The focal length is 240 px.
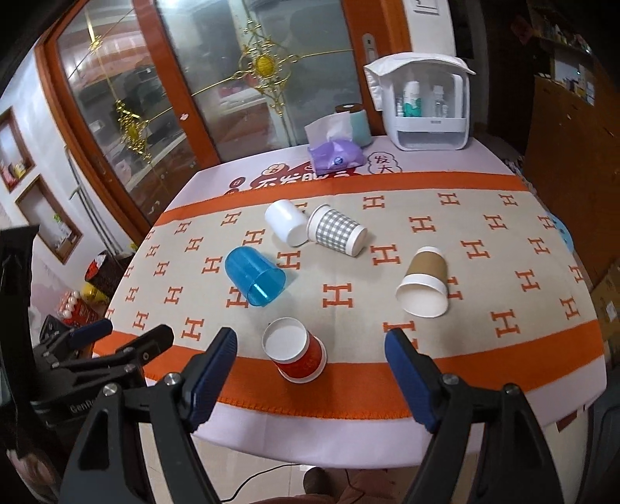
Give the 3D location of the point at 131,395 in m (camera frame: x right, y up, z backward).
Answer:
(-0.077, -0.055, -0.069)

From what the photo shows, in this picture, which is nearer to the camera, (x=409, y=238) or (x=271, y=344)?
(x=271, y=344)

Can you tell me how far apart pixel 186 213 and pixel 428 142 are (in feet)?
2.49

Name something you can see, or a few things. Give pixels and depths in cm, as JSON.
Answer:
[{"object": "blue plastic cup", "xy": [254, 278], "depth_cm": 33.5}, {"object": "red paper cup", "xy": [297, 355], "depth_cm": 23.7}, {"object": "brown paper cup", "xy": [425, 287], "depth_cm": 28.3}, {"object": "checked paper cup", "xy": [338, 231], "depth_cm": 36.7}, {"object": "white storage box", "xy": [425, 109], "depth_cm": 49.7}, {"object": "white cup", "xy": [287, 227], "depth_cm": 40.9}]

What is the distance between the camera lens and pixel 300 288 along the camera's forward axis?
379 mm

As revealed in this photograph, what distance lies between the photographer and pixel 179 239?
1.837ft

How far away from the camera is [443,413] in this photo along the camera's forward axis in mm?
62

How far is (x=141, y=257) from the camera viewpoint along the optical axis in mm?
565

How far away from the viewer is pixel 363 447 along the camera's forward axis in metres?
0.21

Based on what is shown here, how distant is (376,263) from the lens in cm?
37.7

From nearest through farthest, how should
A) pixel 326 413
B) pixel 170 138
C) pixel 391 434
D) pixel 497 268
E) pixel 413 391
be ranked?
pixel 413 391 → pixel 391 434 → pixel 326 413 → pixel 497 268 → pixel 170 138

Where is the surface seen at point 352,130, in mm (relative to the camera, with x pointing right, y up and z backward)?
(109, 356, -538)

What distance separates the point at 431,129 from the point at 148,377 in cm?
87.2

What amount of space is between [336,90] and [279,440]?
3.007 ft

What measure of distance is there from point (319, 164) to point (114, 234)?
4.730ft

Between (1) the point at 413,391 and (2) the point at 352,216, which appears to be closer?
(1) the point at 413,391

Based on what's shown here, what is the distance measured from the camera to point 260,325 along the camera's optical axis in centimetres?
35.1

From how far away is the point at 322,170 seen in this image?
57.4 cm
